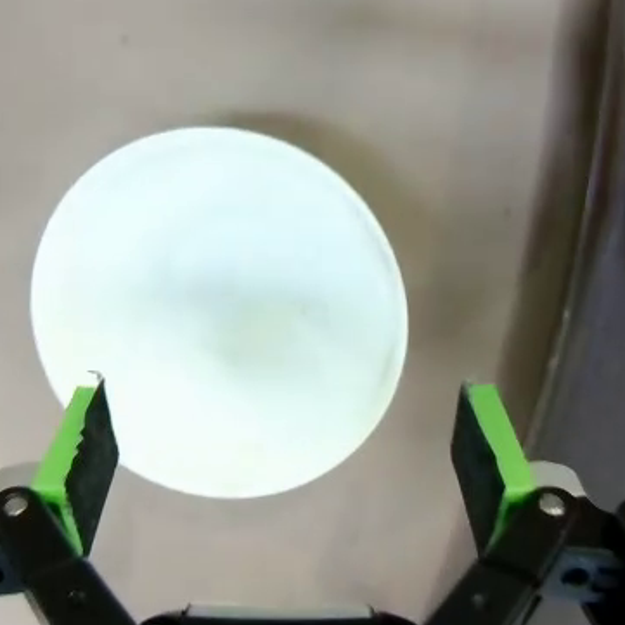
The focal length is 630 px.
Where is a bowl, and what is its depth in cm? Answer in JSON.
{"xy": [219, 309], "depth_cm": 18.4}
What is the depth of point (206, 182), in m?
0.17
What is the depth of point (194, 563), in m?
0.25
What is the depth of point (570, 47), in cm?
19.4
